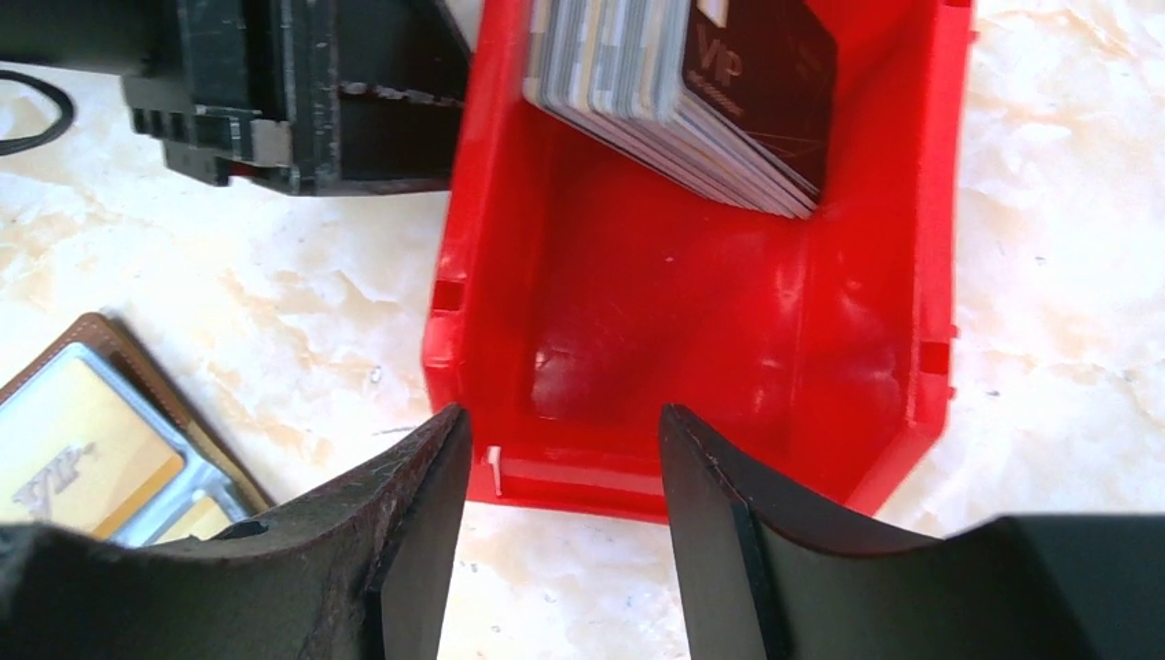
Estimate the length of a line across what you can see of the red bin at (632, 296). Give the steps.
Real span: about 12.0 cm
Edges: (444, 240), (950, 268)
Apparent span = sqrt((950 - 444)^2 + (268 - 240)^2) = 507 px
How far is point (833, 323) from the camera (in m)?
0.181
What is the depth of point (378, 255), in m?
0.222
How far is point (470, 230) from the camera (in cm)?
14.6
